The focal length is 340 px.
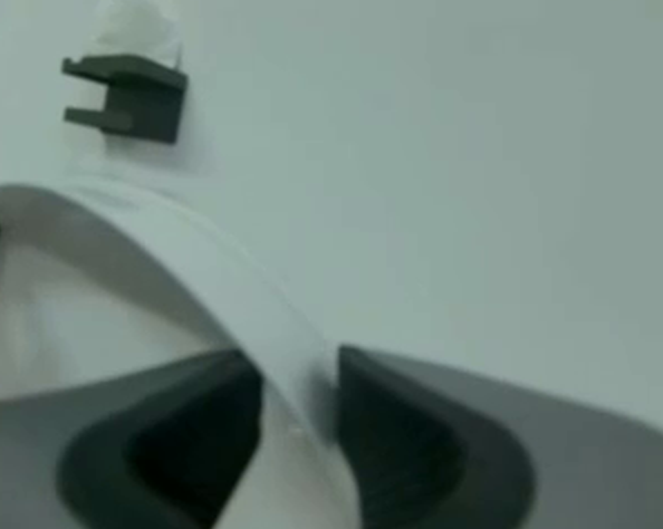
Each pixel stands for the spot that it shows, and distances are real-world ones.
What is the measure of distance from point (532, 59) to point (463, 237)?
197mm

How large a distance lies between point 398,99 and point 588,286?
0.277 metres

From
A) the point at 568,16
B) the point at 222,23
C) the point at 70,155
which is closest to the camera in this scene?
the point at 568,16

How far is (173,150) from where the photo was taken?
1.322ft

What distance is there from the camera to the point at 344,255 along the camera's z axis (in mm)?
372

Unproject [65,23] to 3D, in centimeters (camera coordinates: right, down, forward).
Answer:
(-51.0, -43.8, 41.6)

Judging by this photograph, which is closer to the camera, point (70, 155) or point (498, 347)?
point (498, 347)

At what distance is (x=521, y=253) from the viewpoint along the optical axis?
0.324 metres

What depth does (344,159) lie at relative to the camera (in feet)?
1.140

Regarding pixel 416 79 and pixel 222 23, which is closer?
pixel 416 79

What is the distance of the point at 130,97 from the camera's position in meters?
0.397

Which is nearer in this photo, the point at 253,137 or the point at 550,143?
the point at 550,143

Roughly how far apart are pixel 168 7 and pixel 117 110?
17.6cm

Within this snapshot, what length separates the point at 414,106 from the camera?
31.7 centimetres

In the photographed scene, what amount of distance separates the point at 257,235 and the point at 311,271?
0.254 feet

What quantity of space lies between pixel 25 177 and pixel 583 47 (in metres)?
0.936

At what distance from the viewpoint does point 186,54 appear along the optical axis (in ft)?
1.206

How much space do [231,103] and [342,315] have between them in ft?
0.945

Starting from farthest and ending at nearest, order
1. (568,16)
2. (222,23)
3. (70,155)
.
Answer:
(70,155) → (222,23) → (568,16)

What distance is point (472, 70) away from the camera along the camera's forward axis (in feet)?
0.961

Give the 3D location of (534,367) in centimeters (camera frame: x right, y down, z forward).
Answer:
(21.8, 11.7, 34.5)

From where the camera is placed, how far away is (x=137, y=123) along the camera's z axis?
0.402 metres

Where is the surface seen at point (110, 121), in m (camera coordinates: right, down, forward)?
(-0.270, -0.164, 0.331)
